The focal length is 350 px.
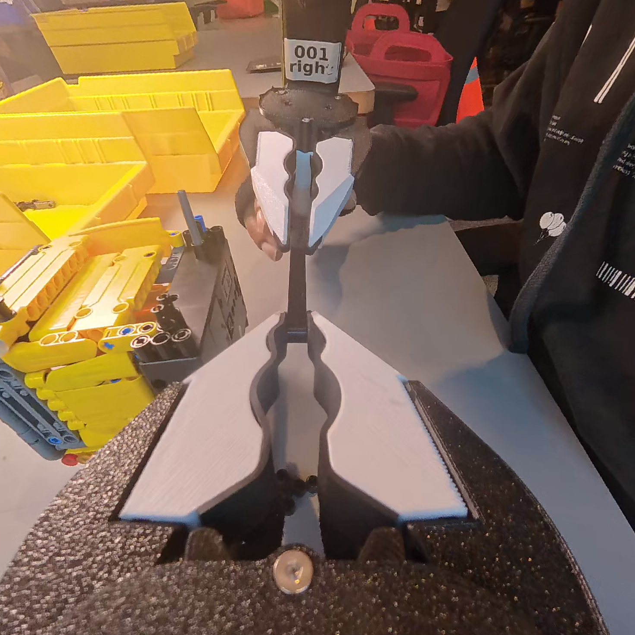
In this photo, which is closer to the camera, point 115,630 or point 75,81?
point 115,630

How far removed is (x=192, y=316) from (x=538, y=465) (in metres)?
0.207

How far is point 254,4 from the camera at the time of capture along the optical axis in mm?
2882

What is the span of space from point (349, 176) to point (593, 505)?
0.232 m

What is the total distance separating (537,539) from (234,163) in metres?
0.608

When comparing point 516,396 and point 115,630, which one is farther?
point 516,396

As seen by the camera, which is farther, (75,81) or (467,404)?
(75,81)

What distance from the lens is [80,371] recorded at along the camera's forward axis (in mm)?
139

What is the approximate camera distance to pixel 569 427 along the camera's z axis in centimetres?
21.6

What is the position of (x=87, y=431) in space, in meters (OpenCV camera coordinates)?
(-0.116, 0.059, 0.165)

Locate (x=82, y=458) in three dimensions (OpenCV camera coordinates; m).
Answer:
(-0.125, 0.076, 0.172)

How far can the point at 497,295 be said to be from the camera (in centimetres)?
33.0

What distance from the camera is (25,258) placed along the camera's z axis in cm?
17.9

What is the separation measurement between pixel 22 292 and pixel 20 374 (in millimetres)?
37

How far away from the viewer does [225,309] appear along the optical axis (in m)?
0.186

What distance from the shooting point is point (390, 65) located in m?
0.906

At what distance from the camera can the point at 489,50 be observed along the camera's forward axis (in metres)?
3.101
